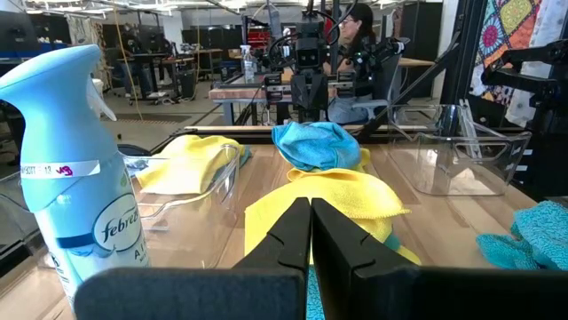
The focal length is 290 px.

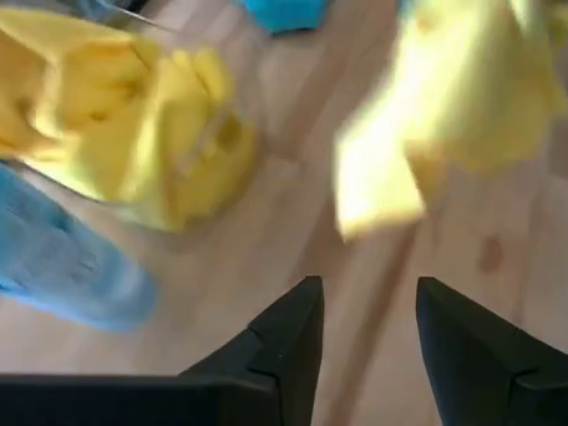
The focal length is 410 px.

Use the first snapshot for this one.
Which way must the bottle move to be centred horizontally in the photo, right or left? right
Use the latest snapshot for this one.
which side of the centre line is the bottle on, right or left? left
